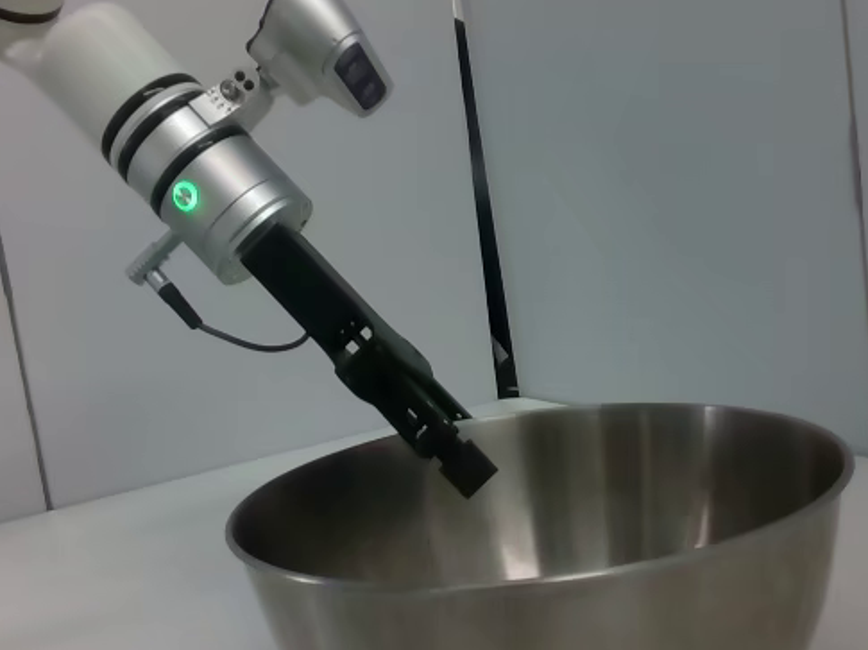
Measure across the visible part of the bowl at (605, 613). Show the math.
Real size ≈ 17.1 cm
Edge pixels: (256, 589), (825, 589)
Size in pixels = 825 - 256 = 569 px
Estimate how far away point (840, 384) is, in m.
0.680
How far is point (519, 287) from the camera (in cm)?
98.6
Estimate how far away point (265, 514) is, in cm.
40.8
